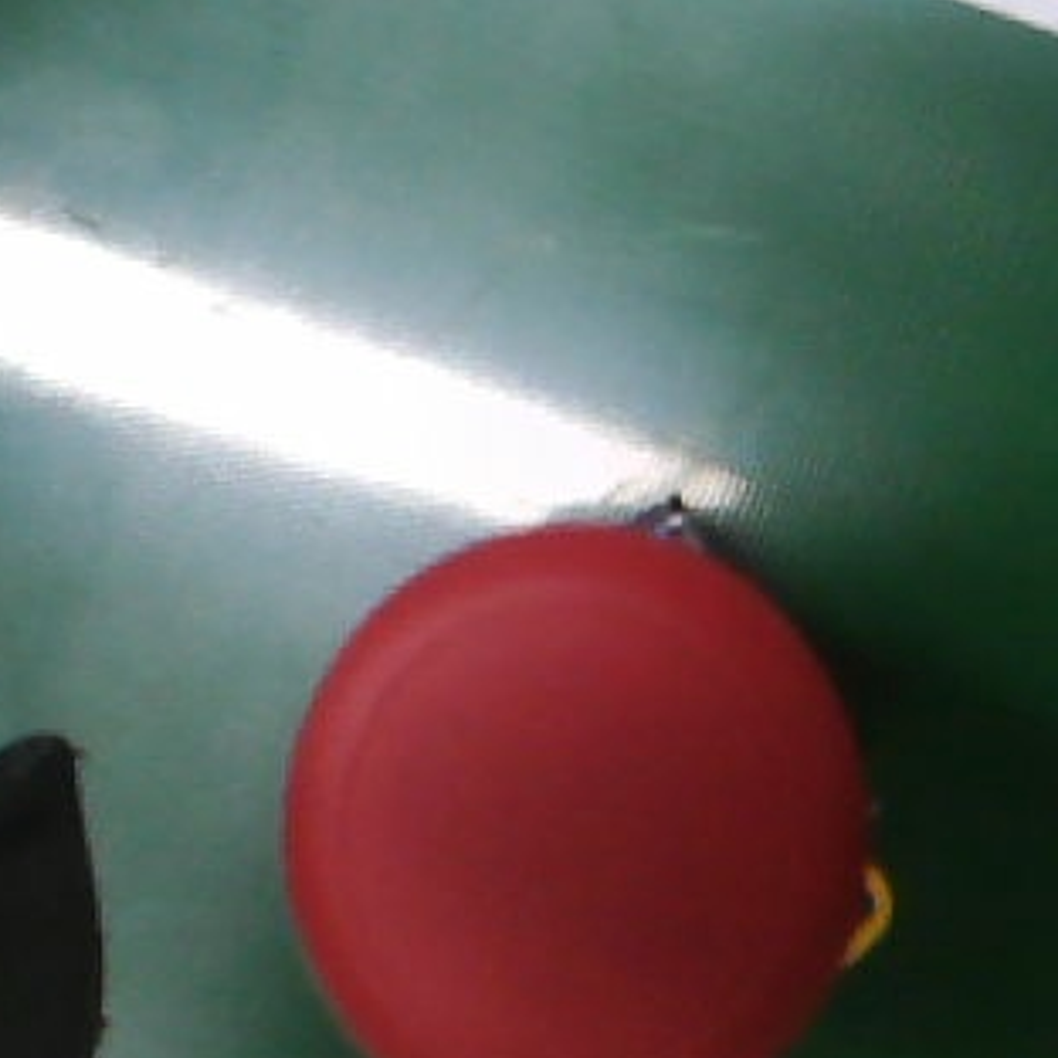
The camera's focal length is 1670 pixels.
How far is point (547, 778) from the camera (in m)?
0.122
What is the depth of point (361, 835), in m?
0.123
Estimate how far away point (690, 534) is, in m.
0.184
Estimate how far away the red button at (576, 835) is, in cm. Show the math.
Actual size ≈ 4.3 cm
Endpoints: (286, 835), (866, 835)
Size in the image = 866 − 286 = 580 px
Distance from the camera = focal length × actual size ÷ size in the image = 1670 × 4.3 ÷ 580 = 12.4 cm
